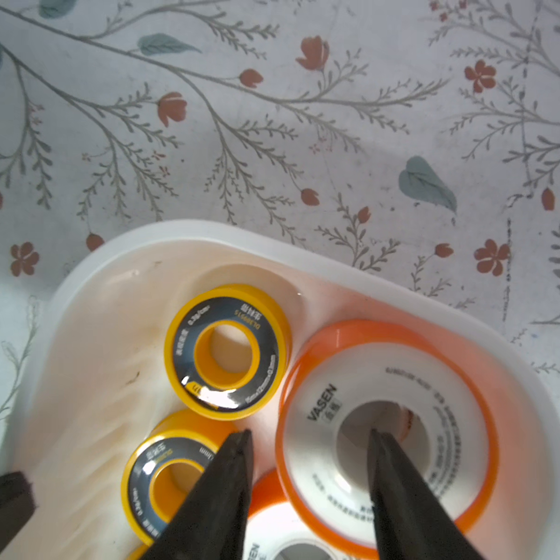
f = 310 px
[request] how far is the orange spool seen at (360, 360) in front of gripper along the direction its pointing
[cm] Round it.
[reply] Approx. 2 centimetres.
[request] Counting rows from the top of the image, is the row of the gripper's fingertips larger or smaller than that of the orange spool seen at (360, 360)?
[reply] Larger.
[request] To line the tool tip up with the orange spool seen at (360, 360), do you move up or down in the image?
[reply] Up.
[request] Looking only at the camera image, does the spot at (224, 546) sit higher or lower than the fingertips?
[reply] Lower.
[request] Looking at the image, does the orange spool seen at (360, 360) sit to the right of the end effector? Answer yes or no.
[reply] Yes.
